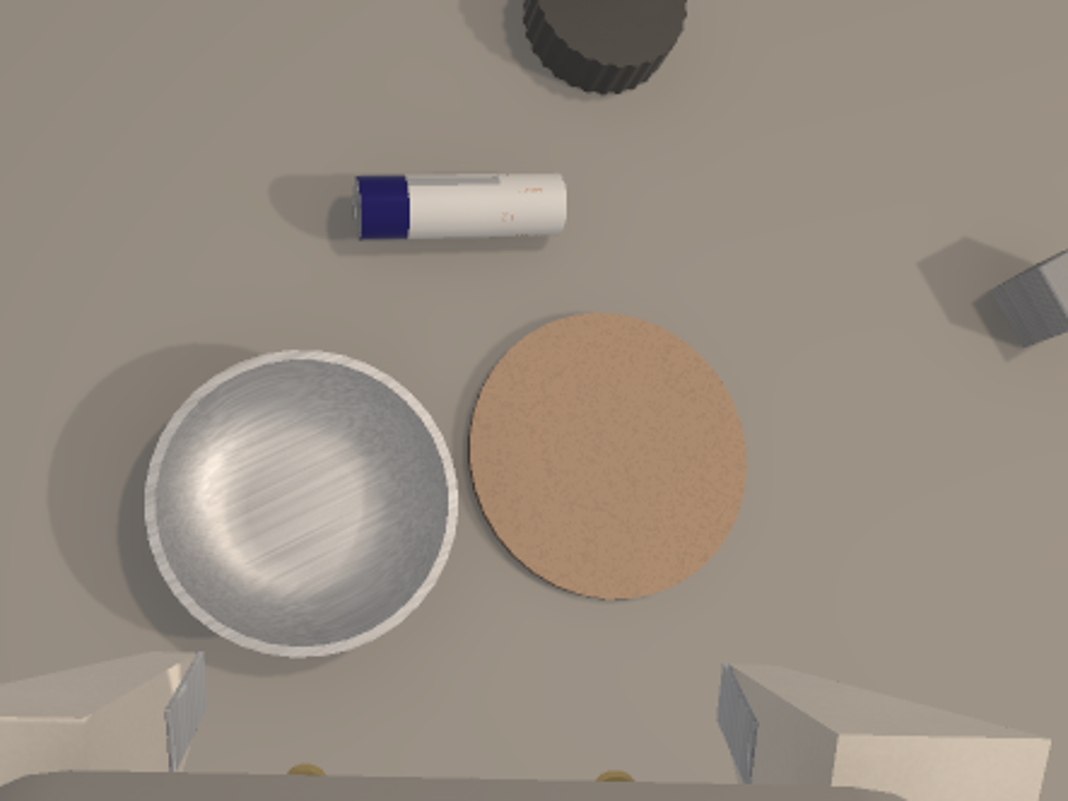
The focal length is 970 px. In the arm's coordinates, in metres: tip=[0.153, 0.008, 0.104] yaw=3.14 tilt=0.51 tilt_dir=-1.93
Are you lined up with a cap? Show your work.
Cap: at (603, 8)
Going straight down, the gripper lands at: (371, 657)
Offset right in the picture ≈ 0.072 m
Offset up in the picture ≈ 0.227 m
Picture right, in the arm's axes = (cos(yaw), sin(yaw)) = (cos(3.14), sin(3.14)) = (-1.000, 0.002)
Picture up, in the arm's axes = (-sin(yaw), cos(yaw)) = (-0.002, -1.000)
Move = offset right × picture right + offset up × picture up = 0.072 × (-1.000, 0.002) + 0.227 × (-0.002, -1.000) = (-0.072, -0.227) m
New position = tip + move = (0.153, 0.008) + (-0.072, -0.227) = (0.081, -0.219) m
Length of the move = √((-0.072)² + (-0.227)²) = 0.238 m
Lined up (within 0.02 m)? 0.238 ≥ 0.02, so no
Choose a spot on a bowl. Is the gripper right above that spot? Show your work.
Bowl: at (302, 503)
Going straight down, the gripper lands at: (371, 657)
Offset right in the picture ≈ -0.025 m
Offset up in the picture ≈ 0.048 m
Picture right, in the arm's axes = (cos(yaw), sin(yaw)) = (cos(3.14), sin(3.14)) = (-1.000, 0.002)
Picture up, in the arm's axes = (-sin(yaw), cos(yaw)) = (-0.002, -1.000)
Move = offset right × picture right + offset up × picture up = -0.025 × (-1.000, 0.002) + 0.048 × (-0.002, -1.000) = (0.025, -0.048) m
New position = tip + move = (0.153, 0.008) + (0.025, -0.048) = (0.178, -0.040) m
Length of the move = √(0.025² + (-0.048)²) = 0.054 m
Lined up (within 0.02 m)? 0.054 ≥ 0.02, so no
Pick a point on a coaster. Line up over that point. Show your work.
Coaster: at (606, 457)
Going straight down, the gripper lands at: (371, 657)
Offset right in the picture ≈ 0.077 m
Offset up in the picture ≈ 0.068 m
Picture right, in the arm's axes = (cos(yaw), sin(yaw)) = (cos(3.14), sin(3.14)) = (-1.000, 0.002)
Picture up, in the arm's axes = (-sin(yaw), cos(yaw)) = (-0.002, -1.000)
Move = offset right × picture right + offset up × picture up = 0.077 × (-1.000, 0.002) + 0.068 × (-0.002, -1.000) = (-0.077, -0.068) m
New position = tip + move = (0.153, 0.008) + (-0.077, -0.068) = (0.076, -0.060) m
Length of the move = √((-0.077)² + (-0.068)²) = 0.103 m
Lined up to begin with (within 0.02 m)? 0.103 ≥ 0.02, so no
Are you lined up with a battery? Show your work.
Battery: at (459, 206)
Going straight down, the gripper lands at: (371, 657)
Offset right in the picture ≈ 0.021 m
Offset up in the picture ≈ 0.146 m
Picture right, in the arm's axes = (cos(yaw), sin(yaw)) = (cos(3.14), sin(3.14)) = (-1.000, 0.002)
Picture up, in the arm's axes = (-sin(yaw), cos(yaw)) = (-0.002, -1.000)
Move = offset right × picture right + offset up × picture up = 0.021 × (-1.000, 0.002) + 0.146 × (-0.002, -1.000) = (-0.021, -0.146) m
New position = tip + move = (0.153, 0.008) + (-0.021, -0.146) = (0.132, -0.138) m
Length of the move = √((-0.021)² + (-0.146)²) = 0.148 m
Lined up (within 0.02 m)? 0.148 ≥ 0.02, so no
